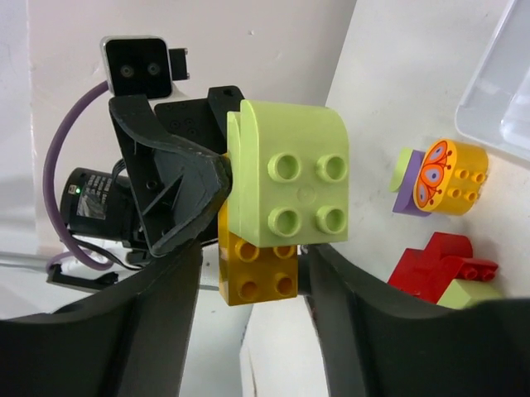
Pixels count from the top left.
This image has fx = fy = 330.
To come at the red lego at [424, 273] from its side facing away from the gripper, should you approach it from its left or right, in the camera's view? Right
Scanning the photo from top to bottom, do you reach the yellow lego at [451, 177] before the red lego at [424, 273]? Yes
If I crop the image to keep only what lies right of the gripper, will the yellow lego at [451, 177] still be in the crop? Yes
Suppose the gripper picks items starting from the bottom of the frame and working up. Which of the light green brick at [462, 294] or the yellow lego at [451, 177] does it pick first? The light green brick
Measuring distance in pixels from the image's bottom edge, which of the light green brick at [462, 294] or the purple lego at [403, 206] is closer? The light green brick
